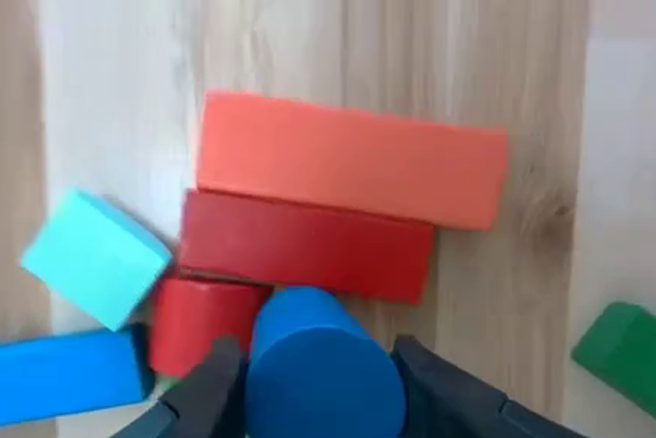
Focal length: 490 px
**How much jaw opening does the teal block at 97,256 require? Tell me briefly.**
It's about 3.6 cm across.

**When you look at this photo, can you tell me which of the two, the teal block at 97,256 or the blue cylinder, is positioned farther away from the camera that took it? Tell me briefly.**
Probably the teal block.

